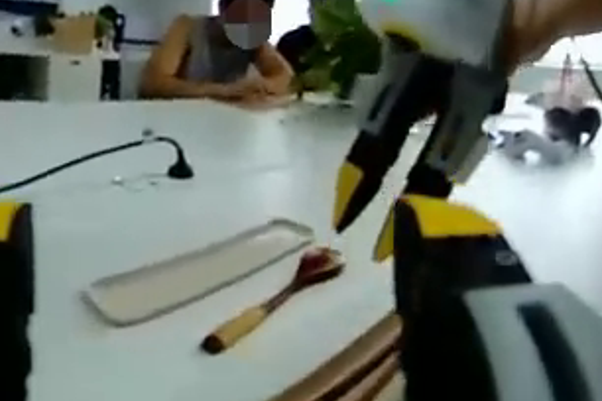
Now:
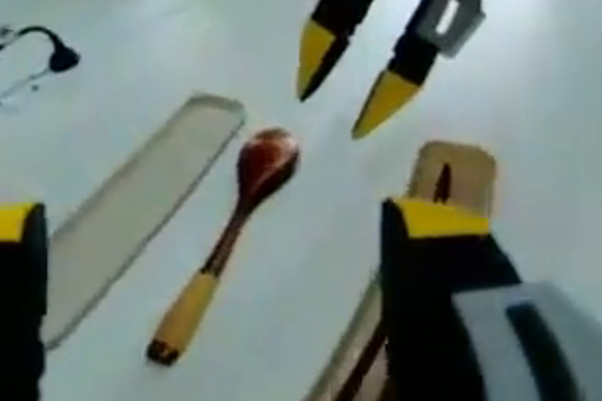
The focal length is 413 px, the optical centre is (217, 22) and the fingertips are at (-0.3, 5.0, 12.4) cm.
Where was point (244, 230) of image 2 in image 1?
[294, 296]
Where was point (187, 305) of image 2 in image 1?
[240, 322]
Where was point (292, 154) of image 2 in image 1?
[339, 265]
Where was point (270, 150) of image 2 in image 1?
[325, 258]
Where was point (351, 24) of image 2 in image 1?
[382, 166]
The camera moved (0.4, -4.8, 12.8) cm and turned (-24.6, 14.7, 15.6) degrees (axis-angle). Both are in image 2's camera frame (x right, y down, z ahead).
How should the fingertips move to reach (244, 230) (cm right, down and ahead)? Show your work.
Match in image 1: (294, 296)
Lens distortion: too large to triangulate
Depth ≈ 21.7 cm
Right of the camera ≈ 1.6 cm
Down from the camera ≈ 12.1 cm
Offset = (right, down, depth) - fingertips = (1.6, 12.1, 21.7) - (-0.3, 5.0, 12.4) = (1.9, 7.1, 9.3) cm
Between the fingers? no
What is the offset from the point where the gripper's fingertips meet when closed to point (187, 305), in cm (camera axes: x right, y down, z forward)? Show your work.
Match in image 1: (240, 322)
Lens distortion: too large to triangulate
Depth ≈ 16.8 cm
Right of the camera ≈ -1.5 cm
Down from the camera ≈ 14.0 cm
Offset = (right, down, depth) - fingertips = (-1.5, 14.0, 16.8) - (-0.3, 5.0, 12.4) = (-1.2, 9.0, 4.4) cm
Between the fingers? no
